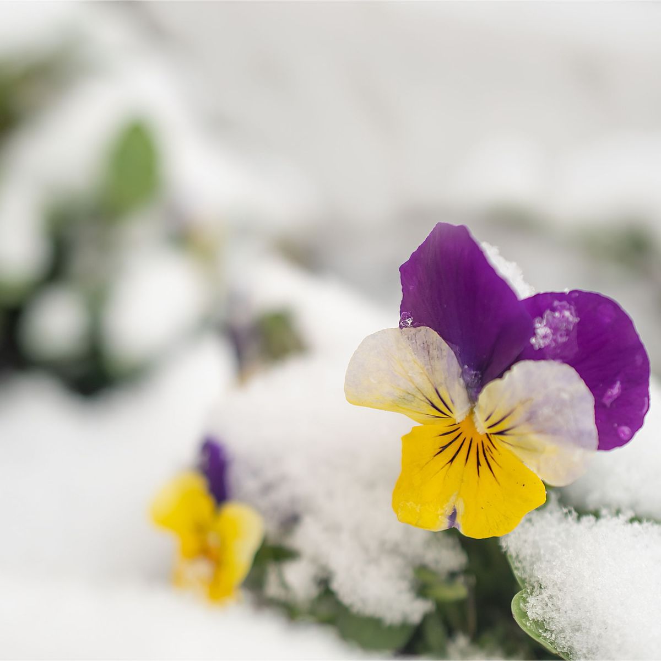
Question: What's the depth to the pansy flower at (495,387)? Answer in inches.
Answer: 5.0 in

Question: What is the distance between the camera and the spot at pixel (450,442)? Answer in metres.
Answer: 0.136 m

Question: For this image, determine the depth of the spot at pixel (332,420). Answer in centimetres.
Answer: 18.6 cm

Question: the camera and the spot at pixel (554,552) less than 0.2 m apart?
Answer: yes

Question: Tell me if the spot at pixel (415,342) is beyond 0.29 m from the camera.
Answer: no

